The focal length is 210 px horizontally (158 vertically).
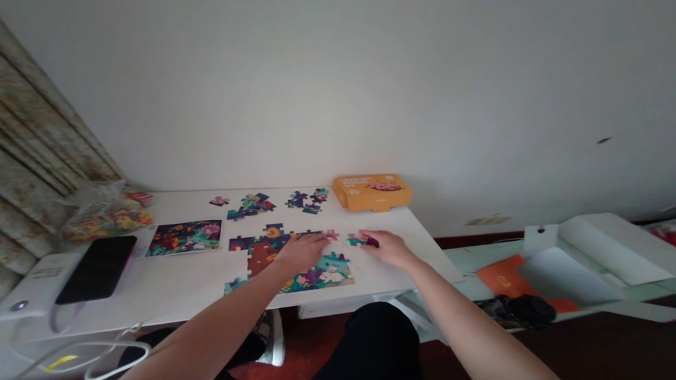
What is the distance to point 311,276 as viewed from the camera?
446 mm

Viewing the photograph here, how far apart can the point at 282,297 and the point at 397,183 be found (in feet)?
1.799

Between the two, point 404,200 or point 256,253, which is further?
point 404,200

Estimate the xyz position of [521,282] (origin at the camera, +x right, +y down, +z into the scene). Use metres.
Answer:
(0.576, 0.393, 0.711)

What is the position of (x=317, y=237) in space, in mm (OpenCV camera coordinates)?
(-51, 151, 499)

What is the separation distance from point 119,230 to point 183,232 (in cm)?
14.2

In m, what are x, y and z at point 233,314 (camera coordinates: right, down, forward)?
(-0.148, 0.237, 0.272)

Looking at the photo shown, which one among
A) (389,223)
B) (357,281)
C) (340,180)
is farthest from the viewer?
(340,180)

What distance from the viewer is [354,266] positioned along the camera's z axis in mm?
488

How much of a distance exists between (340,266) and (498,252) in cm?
87.9

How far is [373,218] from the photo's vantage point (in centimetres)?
63.9

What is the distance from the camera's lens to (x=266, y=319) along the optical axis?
83.7 centimetres

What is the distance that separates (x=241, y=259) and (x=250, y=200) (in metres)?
0.243

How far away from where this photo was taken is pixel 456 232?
126.9cm

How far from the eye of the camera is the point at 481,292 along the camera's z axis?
725 mm

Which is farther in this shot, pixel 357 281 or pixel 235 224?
pixel 235 224

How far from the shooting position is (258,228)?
0.540 metres

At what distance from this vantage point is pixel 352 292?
17.32 inches

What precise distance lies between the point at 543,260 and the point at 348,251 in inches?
24.18

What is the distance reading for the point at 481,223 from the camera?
4.344ft

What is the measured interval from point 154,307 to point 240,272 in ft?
0.517

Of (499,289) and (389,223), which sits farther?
(499,289)

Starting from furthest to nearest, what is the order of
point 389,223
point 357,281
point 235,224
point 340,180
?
point 340,180 > point 389,223 > point 235,224 > point 357,281
